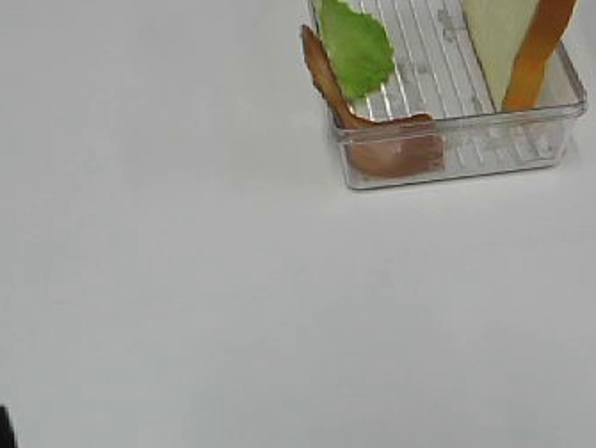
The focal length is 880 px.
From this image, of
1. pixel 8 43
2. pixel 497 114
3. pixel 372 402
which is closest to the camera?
pixel 372 402

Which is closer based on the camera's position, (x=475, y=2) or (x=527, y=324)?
(x=527, y=324)

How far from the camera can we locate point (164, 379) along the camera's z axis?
0.41 m

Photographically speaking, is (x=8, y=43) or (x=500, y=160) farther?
(x=8, y=43)

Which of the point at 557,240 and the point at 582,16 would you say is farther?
the point at 582,16

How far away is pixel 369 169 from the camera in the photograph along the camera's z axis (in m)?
0.47

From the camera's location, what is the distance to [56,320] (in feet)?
1.42

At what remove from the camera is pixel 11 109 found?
0.54m

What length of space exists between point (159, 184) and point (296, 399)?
0.16 m

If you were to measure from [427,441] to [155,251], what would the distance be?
17.2 centimetres

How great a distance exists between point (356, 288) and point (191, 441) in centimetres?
10.9

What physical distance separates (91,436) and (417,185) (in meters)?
0.21

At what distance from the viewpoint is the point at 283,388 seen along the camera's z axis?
40.0 cm

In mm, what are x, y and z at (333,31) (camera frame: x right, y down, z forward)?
(21, -114, 520)

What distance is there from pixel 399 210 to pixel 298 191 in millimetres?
57

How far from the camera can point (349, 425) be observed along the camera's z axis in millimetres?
384

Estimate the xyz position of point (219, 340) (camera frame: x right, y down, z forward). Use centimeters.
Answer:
(-3.7, 5.5, 41.9)

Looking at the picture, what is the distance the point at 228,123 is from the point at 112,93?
0.252ft

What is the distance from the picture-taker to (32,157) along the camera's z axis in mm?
509

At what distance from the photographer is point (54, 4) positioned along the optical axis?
1.977 feet

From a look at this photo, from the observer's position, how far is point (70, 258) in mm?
459

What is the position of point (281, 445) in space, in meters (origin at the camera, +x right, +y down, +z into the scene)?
(-0.007, 0.096, 0.381)

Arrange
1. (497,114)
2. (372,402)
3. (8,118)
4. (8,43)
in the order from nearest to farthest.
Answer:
(372,402), (497,114), (8,118), (8,43)
